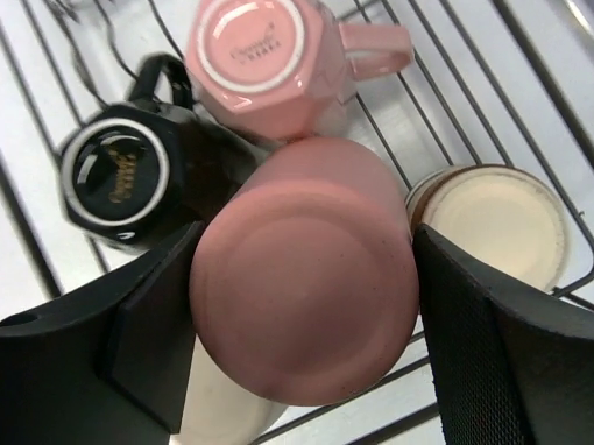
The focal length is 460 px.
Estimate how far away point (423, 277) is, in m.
0.129
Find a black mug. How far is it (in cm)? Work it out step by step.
Location: (148, 170)
Edge pixels: (88, 231), (199, 117)
Size in pixels = sqrt((199 - 88)**2 + (231 - 117)**2) = 159 px
Actual size ~ 7.2 cm
Depth = focal length * actual size / size in pixels = 460 * 7.2 / 159 = 20.8 cm
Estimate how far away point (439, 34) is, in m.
0.320
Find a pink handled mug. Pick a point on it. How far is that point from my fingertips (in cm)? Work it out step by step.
Where the fingertips would meet: pixel (307, 227), depth ~ 14.9 cm
Pink handled mug: pixel (275, 71), depth ~ 19.2 cm
Forward = object depth - fingertip depth = 19.2 - 14.9 = 4.3 cm
Right of the fingertips ~ -1.4 cm
Down from the fingertips ~ -6.0 cm
Total distance = sqrt(forward**2 + right**2 + down**2) = sqrt(4.3**2 + (-1.4)**2 + (-6.0)**2) = 7.5 cm
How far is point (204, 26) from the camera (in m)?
0.195
